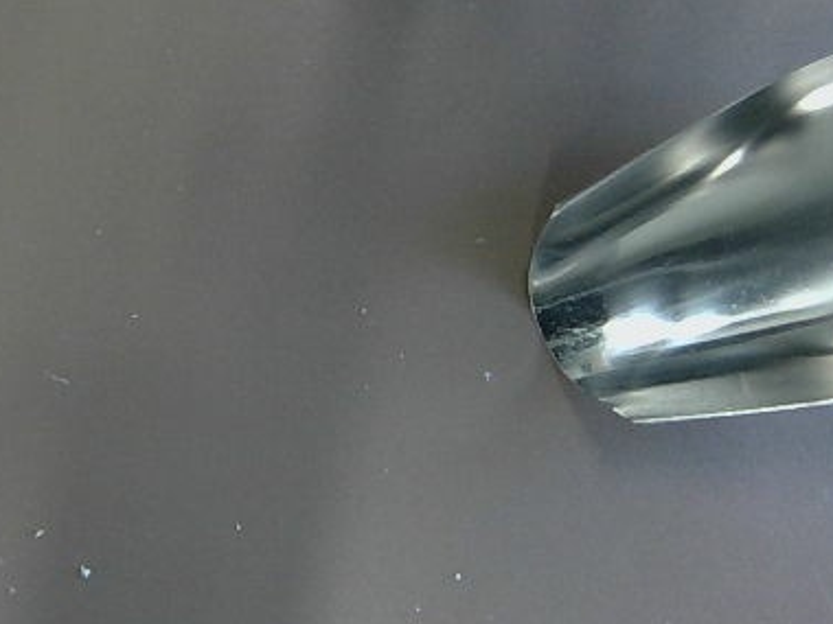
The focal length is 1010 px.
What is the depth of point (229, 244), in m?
0.332
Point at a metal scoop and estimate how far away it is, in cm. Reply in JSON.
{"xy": [770, 261], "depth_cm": 29.6}
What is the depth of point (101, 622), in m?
0.324
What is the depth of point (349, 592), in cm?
31.9
